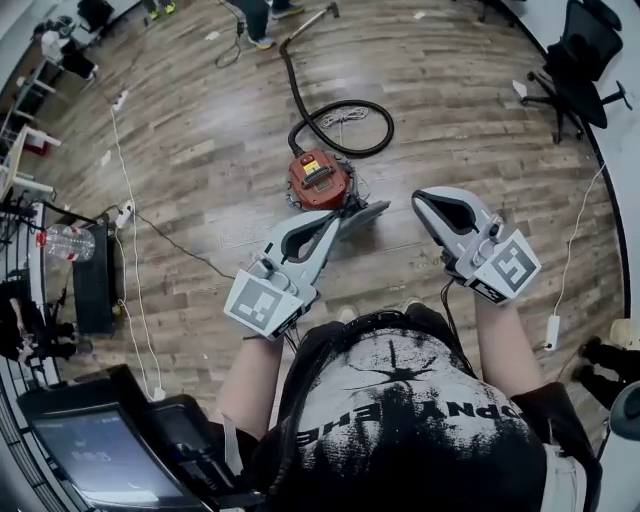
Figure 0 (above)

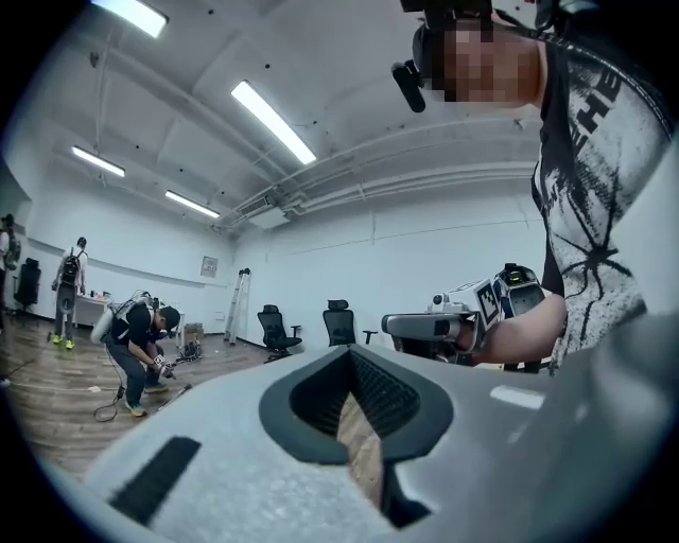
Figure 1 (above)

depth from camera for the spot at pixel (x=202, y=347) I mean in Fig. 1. about 2.72 metres
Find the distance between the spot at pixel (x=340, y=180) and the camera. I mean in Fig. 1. about 3.02 metres
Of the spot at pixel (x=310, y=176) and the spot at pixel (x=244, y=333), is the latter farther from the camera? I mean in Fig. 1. yep
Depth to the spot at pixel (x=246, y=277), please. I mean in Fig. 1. about 4.07 metres
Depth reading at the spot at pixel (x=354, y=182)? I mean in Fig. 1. about 3.06 metres
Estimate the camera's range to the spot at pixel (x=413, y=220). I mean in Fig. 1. about 2.46 metres
